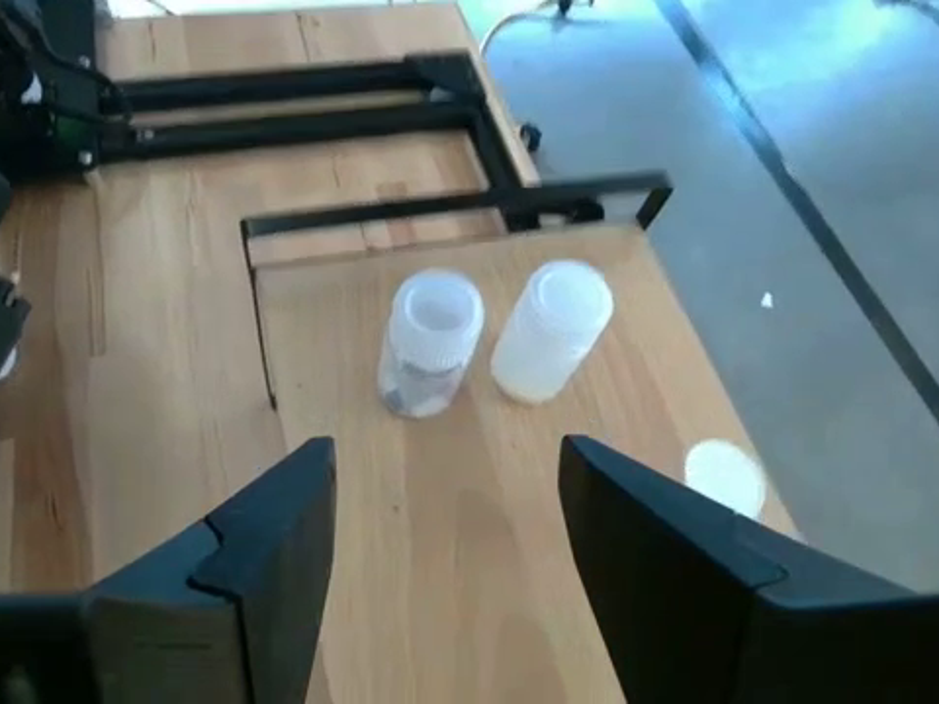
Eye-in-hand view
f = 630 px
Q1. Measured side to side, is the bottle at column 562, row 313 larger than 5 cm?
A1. no

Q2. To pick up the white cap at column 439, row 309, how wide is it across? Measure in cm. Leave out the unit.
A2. 3.1

